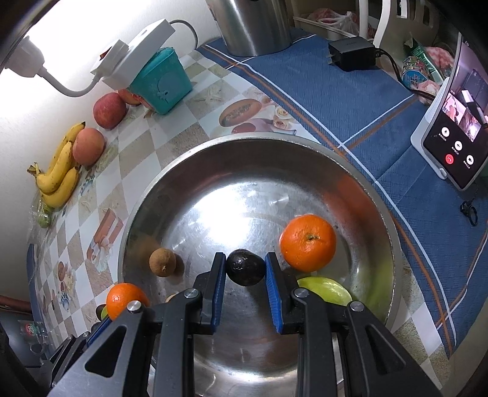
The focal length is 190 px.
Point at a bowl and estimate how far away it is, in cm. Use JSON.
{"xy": [146, 195], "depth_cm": 15.8}
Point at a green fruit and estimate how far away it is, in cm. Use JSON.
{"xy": [325, 290], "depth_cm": 10.1}
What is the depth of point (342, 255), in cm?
12.9
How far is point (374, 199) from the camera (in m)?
0.105
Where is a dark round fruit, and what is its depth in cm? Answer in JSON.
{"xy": [245, 267], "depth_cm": 10.8}
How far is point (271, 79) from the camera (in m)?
0.205
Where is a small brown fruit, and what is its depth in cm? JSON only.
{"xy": [162, 262], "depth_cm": 14.7}
